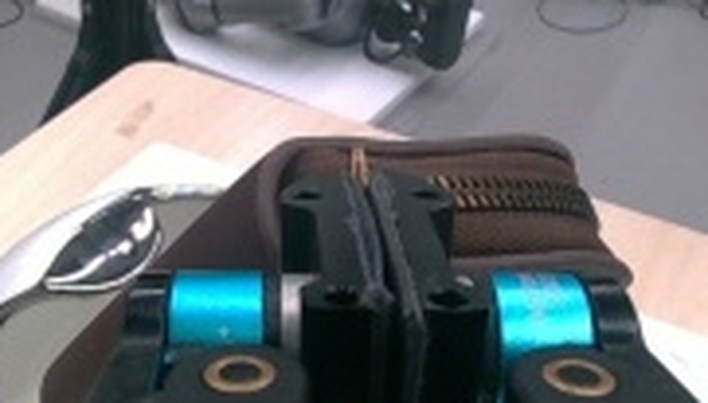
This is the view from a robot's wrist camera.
How far into the scene is the spot at pixel 432,123, counting from the camera?
[A] 1.82 m
[B] 2.77 m
[C] 4.20 m
=> A
How far into the scene is the spot at pixel 451,342, counting from the camera?
[A] 0.09 m
[B] 0.14 m
[C] 0.24 m
[D] 0.05 m
=> A
How far into the scene is the spot at pixel 678,5, counting from the camera?
[A] 5.22 m
[B] 2.67 m
=> B
How far into the scene is the spot at pixel 659,330, counting from the camera?
[A] 0.40 m
[B] 0.25 m
[C] 0.66 m
=> A
How far into the scene is the spot at pixel 647,1, counting from the camera?
[A] 4.98 m
[B] 9.33 m
[C] 1.41 m
[D] 2.65 m
=> D
How far into the scene is the spot at pixel 264,33, counting from the camera?
[A] 1.99 m
[B] 1.36 m
=> A
